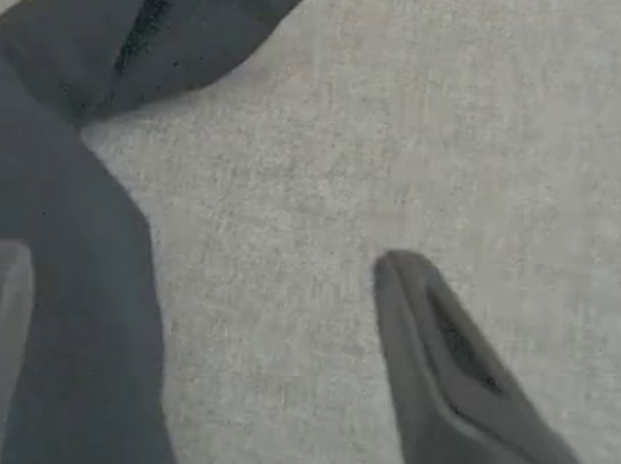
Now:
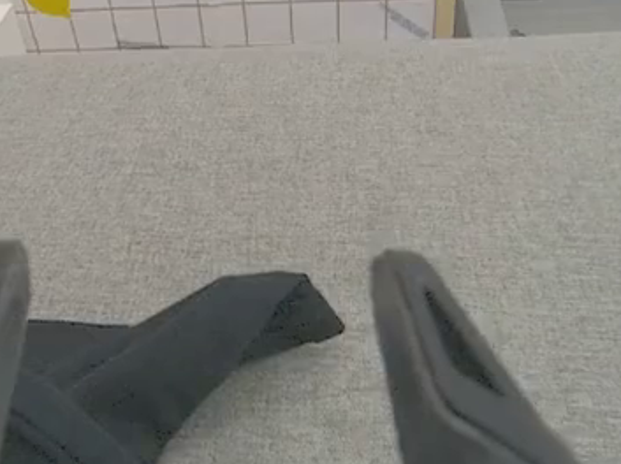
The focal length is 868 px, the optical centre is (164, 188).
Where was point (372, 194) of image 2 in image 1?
out of view
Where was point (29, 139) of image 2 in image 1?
out of view
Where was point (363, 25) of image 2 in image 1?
out of view
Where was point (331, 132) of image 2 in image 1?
out of view
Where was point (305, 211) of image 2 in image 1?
out of view
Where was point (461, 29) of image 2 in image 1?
out of view
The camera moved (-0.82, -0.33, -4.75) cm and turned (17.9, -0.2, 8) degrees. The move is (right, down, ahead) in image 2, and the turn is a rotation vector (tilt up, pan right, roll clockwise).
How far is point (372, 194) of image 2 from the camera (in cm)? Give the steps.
Match in image 1: out of view, so can't triangulate
Estimated depth ≈ 30.1 cm
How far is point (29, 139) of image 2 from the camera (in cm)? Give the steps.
Match in image 1: out of view, so can't triangulate
Estimated depth ≈ 36.1 cm
